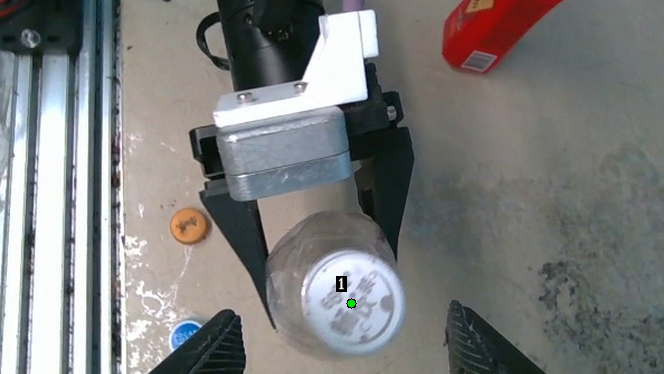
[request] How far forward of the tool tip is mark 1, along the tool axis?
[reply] 2.6 cm
